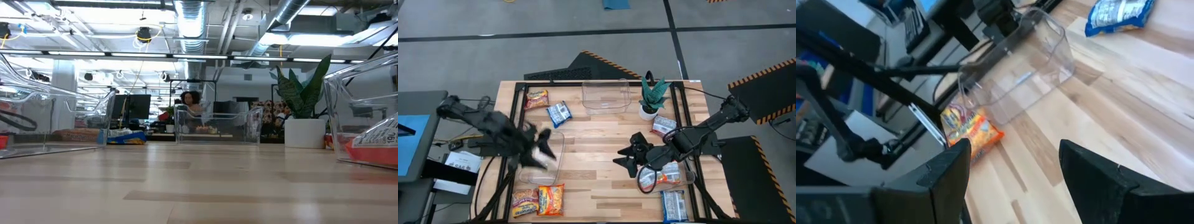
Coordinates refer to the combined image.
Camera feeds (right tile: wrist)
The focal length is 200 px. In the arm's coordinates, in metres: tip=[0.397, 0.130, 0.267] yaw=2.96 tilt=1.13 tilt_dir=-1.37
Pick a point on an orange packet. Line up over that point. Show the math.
Orange packet: at (973, 134)
Going straight down, the gripper lands at: (1125, 217)
Gap right in the picture ≈ -0.257 m
Gap up in the picture ≈ 0.201 m
Picture right, in the arm's axes = (cos(yaw), sin(yaw)) = (cos(2.96), sin(2.96)) = (-0.984, 0.181)
Picture up, in the arm's axes = (-sin(yaw), cos(yaw)) = (-0.181, -0.984)
Move = gap right · picture right + gap up · picture up = -0.257 · (-0.984, 0.181) + 0.201 · (-0.181, -0.984) = (0.217, -0.244) m
Target = tip + move = (0.397, 0.130) + (0.217, -0.244) = (0.614, -0.114) m
Length of the move = √(0.217² + (-0.244)²) = 0.327 m
Already lined up (within 0.02 m)? 0.327 ≥ 0.02, so no
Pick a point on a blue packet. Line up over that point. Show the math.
Blue packet: at (1119, 14)
Going straight down, the gripper lands at: (1125, 217)
Gap right in the picture ≈ 0.116 m (measured parallel to the ground, though from here the point appears left of the landing spot)
Gap up in the picture ≈ 0.352 m
Picture right, in the arm's axes = (cos(yaw), sin(yaw)) = (cos(2.96), sin(2.96)) = (-0.984, 0.181)
Picture up, in the arm's axes = (-sin(yaw), cos(yaw)) = (-0.181, -0.984)
Move = gap right · picture right + gap up · picture up = 0.116 · (-0.984, 0.181) + 0.352 · (-0.181, -0.984) = (-0.178, -0.325) m
Target = tip + move = (0.397, 0.130) + (-0.178, -0.325) = (0.219, -0.195) m
Length of the move = √((-0.178)² + (-0.325)²) = 0.371 m
Already lined up (within 0.02 m)? 0.371 ≥ 0.02, so no
